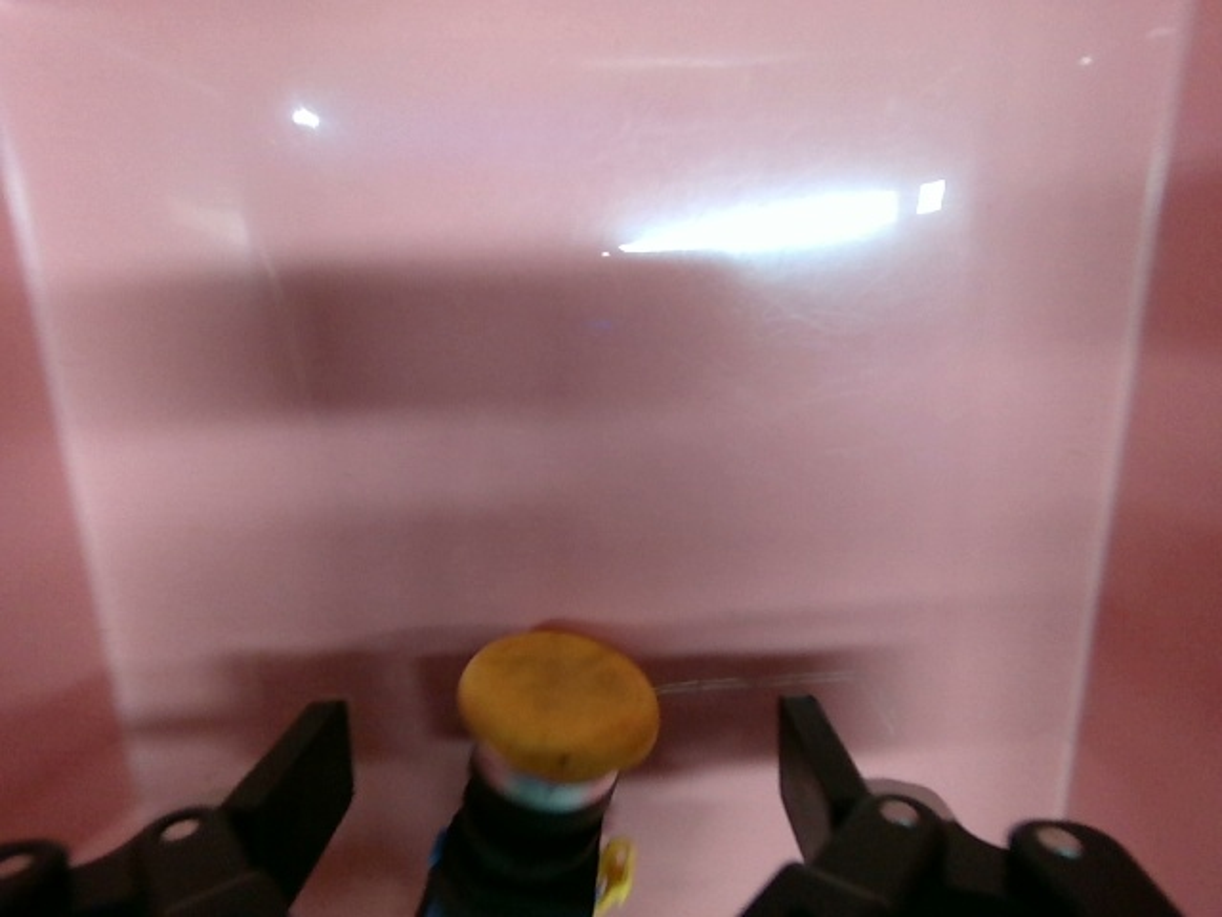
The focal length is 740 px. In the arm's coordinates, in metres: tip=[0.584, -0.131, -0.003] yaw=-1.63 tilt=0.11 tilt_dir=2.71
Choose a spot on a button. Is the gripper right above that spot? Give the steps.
Button: pixel (560, 707)
Where the gripper would land: (567, 730)
Gap right in the image ≈ 0.000 m
Gap up in the image ≈ 0.014 m
Image right, in the arm's axes = (cos(yaw), sin(yaw)) = (cos(-1.63), sin(-1.63)) = (-0.059, -0.998)
Image up, in the arm's axes = (-sin(yaw), cos(yaw)) = (0.998, -0.059)
Move = gap right * image right + gap up * image up = 0.000 * (-0.059, -0.998) + 0.014 * (0.998, -0.059) = (0.014, -0.001) m
Target = tip + move = (0.584, -0.131) + (0.014, -0.001) = (0.598, -0.132) m
Distance to move = sqrt(0.014^2 + (-0.001)^2) = 0.014 m
Lined up (within 0.02 m)? 0.014 < 0.02, so yes
